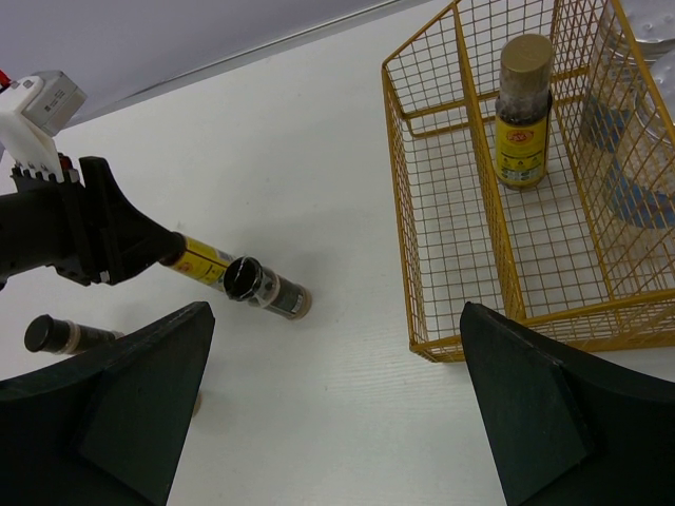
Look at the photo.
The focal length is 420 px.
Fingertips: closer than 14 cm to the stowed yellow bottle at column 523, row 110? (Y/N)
N
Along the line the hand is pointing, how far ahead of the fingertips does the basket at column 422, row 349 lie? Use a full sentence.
Looking down the gripper's axis, the fingertips are behind the basket at column 422, row 349 by 2.0 in.
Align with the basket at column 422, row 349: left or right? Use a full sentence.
Relative to the end effector, the basket at column 422, row 349 falls on the right.
